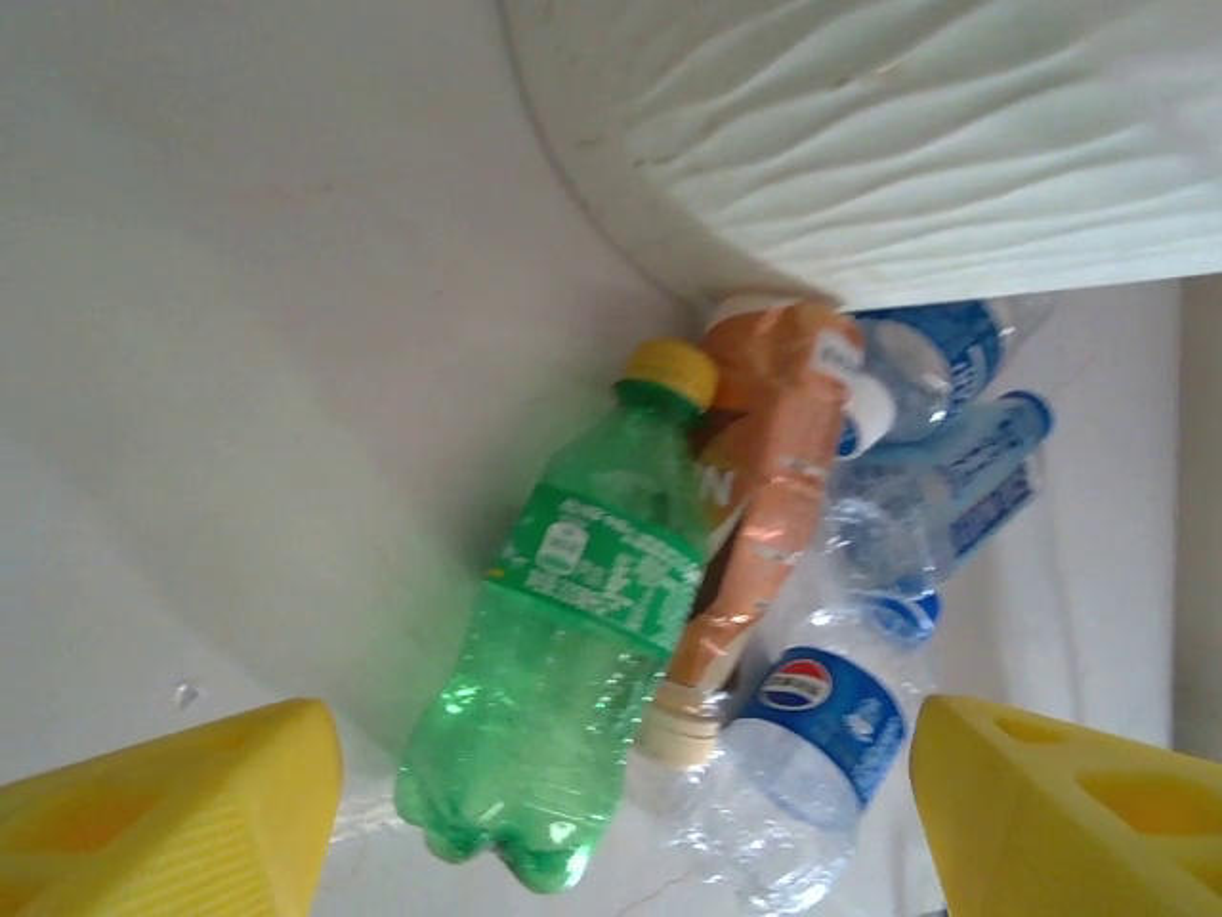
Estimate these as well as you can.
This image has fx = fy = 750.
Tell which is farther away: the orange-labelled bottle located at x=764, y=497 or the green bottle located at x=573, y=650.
the orange-labelled bottle
